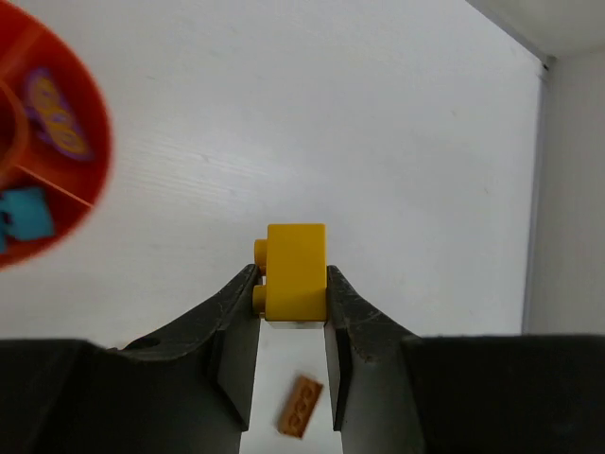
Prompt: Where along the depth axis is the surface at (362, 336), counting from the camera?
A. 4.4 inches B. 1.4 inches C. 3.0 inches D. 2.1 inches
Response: C.

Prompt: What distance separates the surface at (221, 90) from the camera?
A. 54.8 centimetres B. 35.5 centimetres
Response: B.

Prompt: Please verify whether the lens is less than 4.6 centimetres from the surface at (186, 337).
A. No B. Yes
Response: A.

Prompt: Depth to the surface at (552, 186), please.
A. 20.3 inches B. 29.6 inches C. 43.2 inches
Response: B.

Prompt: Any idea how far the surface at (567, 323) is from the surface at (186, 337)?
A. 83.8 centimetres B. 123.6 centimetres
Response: A.

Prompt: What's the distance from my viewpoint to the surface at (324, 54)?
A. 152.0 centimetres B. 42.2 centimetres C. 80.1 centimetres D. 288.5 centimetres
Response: B.

